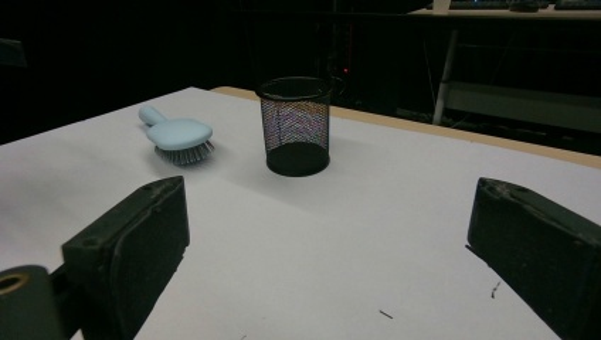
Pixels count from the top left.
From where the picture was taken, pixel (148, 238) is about 6.7 cm away.
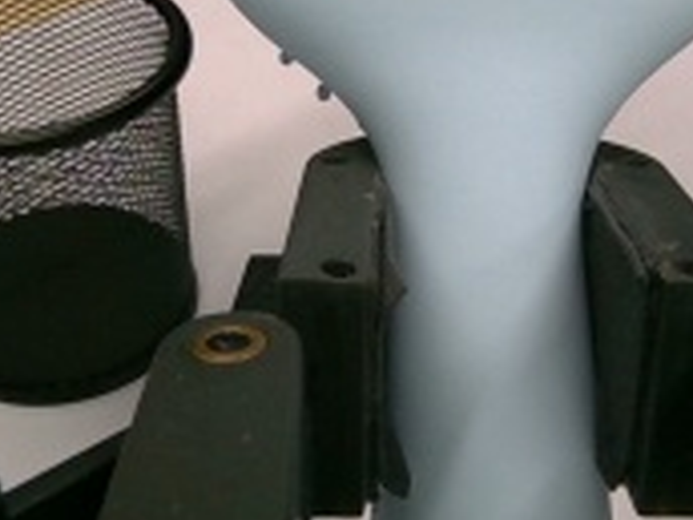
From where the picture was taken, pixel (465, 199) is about 9.2 cm away.
